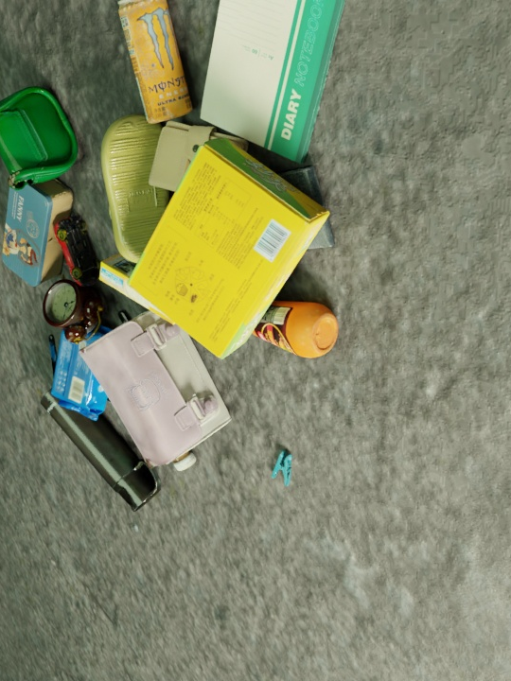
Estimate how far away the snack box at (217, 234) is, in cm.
102.2
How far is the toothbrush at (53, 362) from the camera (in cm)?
150.7
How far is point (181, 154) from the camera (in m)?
1.05
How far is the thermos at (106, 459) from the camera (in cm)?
143.6
